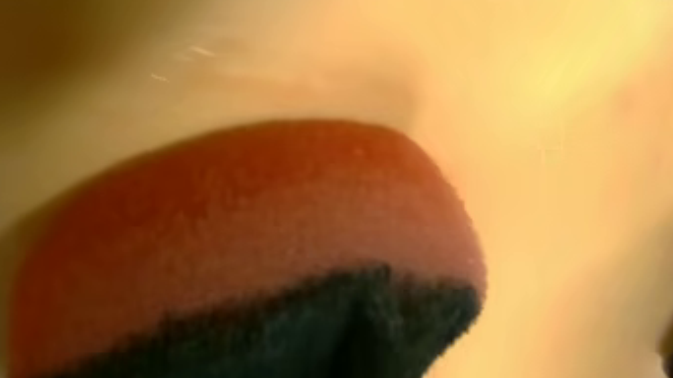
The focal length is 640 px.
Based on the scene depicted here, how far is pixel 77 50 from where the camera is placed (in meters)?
0.07

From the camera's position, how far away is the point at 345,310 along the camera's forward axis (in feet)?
0.25

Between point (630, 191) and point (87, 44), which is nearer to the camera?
point (87, 44)

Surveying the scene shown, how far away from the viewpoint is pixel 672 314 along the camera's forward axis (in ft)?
0.40

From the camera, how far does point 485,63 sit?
0.09 meters

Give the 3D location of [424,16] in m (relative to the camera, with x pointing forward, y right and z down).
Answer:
(0.079, 0.010, -0.021)

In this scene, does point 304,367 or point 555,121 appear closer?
point 304,367

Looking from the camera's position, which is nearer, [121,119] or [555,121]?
[121,119]

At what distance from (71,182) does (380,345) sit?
4.1 centimetres

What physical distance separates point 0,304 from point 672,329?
11.6cm

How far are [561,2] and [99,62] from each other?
0.06 m

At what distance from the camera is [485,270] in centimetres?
10.1

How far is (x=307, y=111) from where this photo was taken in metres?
0.08

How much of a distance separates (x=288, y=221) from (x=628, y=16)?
5.5 centimetres

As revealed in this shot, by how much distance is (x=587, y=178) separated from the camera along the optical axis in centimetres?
10.0

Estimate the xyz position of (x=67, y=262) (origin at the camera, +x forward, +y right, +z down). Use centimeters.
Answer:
(7.4, -3.2, 0.9)

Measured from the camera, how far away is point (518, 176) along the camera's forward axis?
0.10 m
